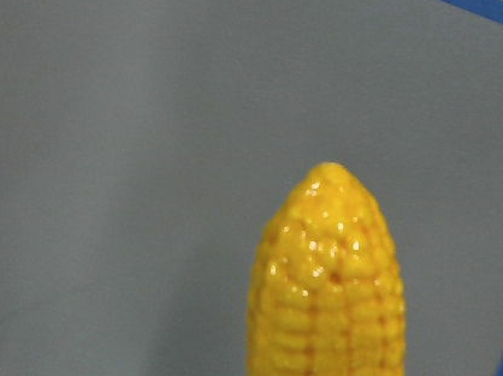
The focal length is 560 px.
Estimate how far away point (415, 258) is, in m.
0.271
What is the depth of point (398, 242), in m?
0.271
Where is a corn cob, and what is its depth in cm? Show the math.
Position in the image: (325, 314)
Opposite edges: (249, 295), (402, 295)
Size in pixels = 402 - 249 = 153 px
Physical size ≈ 3.8 cm
Depth = focal length · physical size / size in pixels = 560 · 3.8 / 153 = 13.9 cm
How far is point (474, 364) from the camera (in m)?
0.271
